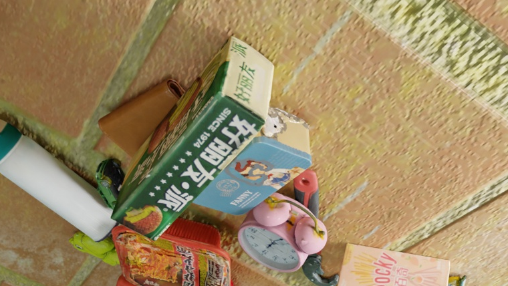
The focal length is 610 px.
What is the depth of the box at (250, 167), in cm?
77.0
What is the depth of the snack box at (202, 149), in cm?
70.5
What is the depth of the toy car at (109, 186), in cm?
89.7
